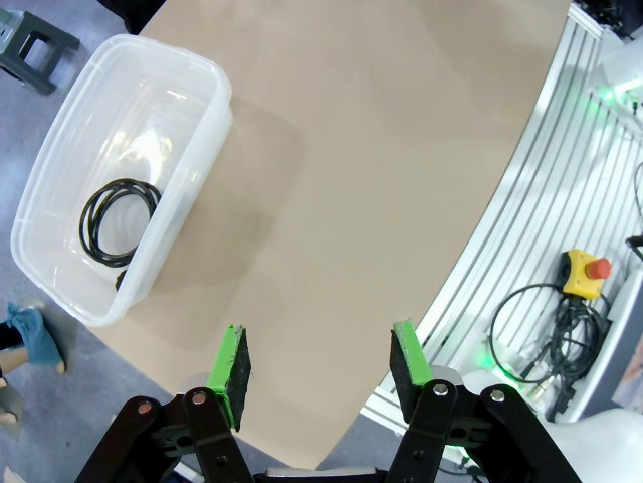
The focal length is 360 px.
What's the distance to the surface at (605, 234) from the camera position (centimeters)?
~59.8 cm.
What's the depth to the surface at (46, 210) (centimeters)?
~40.3 cm.
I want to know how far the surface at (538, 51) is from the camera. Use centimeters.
~45.7 cm.
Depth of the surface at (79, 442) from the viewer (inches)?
~54.1 in.
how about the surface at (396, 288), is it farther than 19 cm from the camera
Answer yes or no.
Yes.
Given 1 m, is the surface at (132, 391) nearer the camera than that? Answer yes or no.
No.
